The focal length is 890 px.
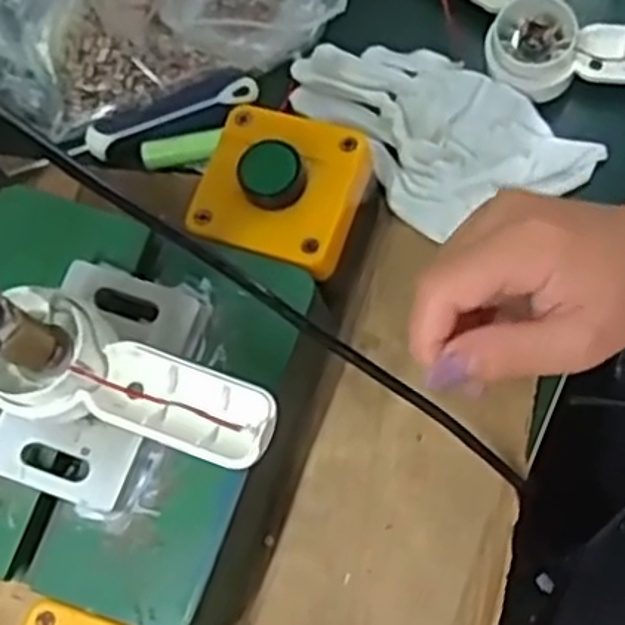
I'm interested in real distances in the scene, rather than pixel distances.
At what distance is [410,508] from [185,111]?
231 millimetres

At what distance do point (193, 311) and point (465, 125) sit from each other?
173 mm

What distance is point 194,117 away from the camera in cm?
48.0

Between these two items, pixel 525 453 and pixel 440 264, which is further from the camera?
pixel 525 453

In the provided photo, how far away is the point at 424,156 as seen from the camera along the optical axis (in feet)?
1.480

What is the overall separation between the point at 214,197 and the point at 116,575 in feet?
0.557

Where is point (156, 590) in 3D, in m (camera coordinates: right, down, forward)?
(-0.062, 0.112, 0.360)

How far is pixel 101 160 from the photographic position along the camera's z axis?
48.7 cm

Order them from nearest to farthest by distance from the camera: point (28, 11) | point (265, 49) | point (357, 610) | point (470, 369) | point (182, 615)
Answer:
point (470, 369) → point (182, 615) → point (357, 610) → point (265, 49) → point (28, 11)

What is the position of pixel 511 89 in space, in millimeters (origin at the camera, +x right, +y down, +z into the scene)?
(102, -112, 455)

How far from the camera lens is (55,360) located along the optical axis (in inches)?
13.15

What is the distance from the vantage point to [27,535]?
0.382 metres

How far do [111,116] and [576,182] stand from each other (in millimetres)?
241

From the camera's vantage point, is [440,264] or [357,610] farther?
[357,610]

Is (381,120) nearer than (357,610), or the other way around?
(357,610)

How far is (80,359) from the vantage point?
1.097 feet

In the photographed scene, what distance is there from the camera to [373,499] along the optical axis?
0.415 meters

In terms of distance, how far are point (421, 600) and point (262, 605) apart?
73 millimetres

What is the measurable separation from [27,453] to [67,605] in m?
0.063

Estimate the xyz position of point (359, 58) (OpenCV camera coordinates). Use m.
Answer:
(0.026, -0.130, 0.476)

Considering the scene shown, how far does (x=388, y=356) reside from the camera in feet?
1.433

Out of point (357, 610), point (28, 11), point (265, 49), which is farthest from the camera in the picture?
point (28, 11)

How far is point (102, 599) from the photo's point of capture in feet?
1.188
